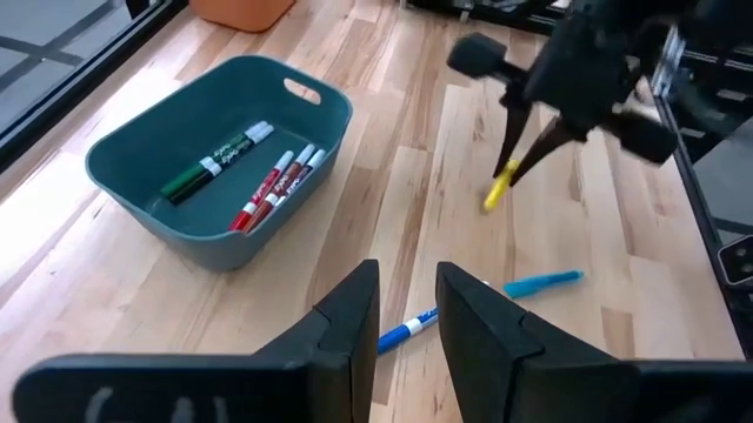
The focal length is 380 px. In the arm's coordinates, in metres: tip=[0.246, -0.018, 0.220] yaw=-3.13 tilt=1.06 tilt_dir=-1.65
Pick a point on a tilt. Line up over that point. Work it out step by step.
Tilt: at (501, 189)
Going straight down, the gripper lands: below the picture
Offset right in the picture ≈ 0.136 m
Offset up in the picture ≈ 0.207 m
Picture right, in the arm's axes = (cos(yaw), sin(yaw)) = (cos(-3.13), sin(-3.13)) = (-1.000, -0.012)
Picture up, in the arm's axes = (-sin(yaw), cos(yaw)) = (0.012, -1.000)
Move = offset right · picture right + offset up · picture up = 0.136 · (-1.000, -0.012) + 0.207 · (0.012, -1.000) = (-0.134, -0.209) m
New position = tip + move = (0.246, -0.018) + (-0.134, -0.209) = (0.112, -0.227) m
Distance to move = √((-0.134)² + (-0.209)²) = 0.248 m
Already lined up (within 0.02 m)? 0.248 ≥ 0.02, so no
